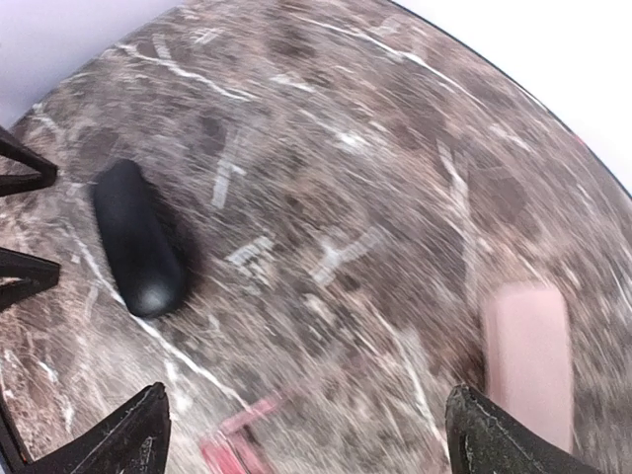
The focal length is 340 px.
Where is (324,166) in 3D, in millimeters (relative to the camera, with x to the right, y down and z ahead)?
(16, -66, 310)

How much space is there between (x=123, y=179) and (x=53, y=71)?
1.128 feet

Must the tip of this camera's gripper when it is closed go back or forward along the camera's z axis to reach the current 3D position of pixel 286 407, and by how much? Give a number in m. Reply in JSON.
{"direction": "forward", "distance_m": 0.143}

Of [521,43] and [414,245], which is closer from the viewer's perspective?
[414,245]

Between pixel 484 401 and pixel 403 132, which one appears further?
pixel 403 132

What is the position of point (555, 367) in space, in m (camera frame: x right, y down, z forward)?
(0.198, 0.103, 0.206)

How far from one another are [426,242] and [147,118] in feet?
1.069

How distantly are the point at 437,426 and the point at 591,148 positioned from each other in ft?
1.242

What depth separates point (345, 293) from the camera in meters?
0.267

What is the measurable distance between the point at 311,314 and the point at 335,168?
5.31 inches

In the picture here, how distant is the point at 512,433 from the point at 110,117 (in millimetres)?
454

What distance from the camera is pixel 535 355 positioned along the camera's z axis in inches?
8.33

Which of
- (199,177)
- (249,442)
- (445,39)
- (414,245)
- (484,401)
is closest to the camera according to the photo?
(484,401)

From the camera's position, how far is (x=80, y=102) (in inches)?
14.43

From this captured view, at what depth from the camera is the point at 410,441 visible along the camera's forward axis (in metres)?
0.222

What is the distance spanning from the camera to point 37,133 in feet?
1.160

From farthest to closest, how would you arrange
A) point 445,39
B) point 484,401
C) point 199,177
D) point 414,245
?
point 445,39
point 199,177
point 414,245
point 484,401

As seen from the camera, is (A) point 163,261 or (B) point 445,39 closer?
(A) point 163,261

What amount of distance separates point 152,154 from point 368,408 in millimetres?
316

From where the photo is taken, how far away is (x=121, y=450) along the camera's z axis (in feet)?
0.216

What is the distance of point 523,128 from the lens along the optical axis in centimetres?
32.4

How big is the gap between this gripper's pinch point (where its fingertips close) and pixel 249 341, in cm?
17.1

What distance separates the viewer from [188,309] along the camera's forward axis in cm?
26.6

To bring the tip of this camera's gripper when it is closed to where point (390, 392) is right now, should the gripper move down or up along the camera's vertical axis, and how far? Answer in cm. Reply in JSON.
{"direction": "down", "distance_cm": 6.7}

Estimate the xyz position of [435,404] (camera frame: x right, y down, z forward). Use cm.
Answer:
(10.2, 13.1, 23.1)

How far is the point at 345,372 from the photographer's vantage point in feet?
0.803

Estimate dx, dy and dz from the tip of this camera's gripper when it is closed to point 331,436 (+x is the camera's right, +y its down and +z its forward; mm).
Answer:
(18, 99, 133)
